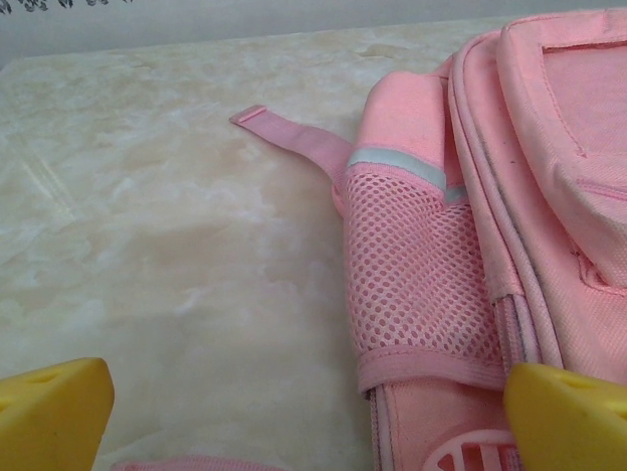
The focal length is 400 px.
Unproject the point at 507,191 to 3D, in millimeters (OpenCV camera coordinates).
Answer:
(70, -16, 144)

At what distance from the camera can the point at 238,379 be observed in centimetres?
16.1

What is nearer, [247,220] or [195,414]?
[195,414]

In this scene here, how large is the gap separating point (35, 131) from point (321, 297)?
0.892 feet

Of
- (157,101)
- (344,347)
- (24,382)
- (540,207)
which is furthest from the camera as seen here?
(157,101)

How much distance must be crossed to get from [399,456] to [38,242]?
220 millimetres

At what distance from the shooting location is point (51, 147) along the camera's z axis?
0.935 ft

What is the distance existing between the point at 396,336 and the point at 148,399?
0.345 feet

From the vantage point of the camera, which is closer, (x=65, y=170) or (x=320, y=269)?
(x=320, y=269)

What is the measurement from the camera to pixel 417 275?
13.8 centimetres

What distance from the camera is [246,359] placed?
6.59 inches

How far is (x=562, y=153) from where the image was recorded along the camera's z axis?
143mm

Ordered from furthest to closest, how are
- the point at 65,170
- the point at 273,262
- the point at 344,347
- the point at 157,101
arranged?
1. the point at 157,101
2. the point at 65,170
3. the point at 273,262
4. the point at 344,347

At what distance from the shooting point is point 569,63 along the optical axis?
190 mm

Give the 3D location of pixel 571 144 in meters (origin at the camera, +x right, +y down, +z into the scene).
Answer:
(0.096, -0.034, 0.149)

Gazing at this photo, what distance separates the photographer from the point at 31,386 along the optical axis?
7.4 cm

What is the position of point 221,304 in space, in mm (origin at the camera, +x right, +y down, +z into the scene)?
(-44, 33, 186)

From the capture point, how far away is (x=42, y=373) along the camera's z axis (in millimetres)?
82

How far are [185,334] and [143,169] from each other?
13.3cm

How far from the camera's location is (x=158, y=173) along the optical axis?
0.256 metres

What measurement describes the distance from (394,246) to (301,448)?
8.1 cm

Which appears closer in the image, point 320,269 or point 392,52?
point 320,269

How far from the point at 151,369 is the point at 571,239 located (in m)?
0.167
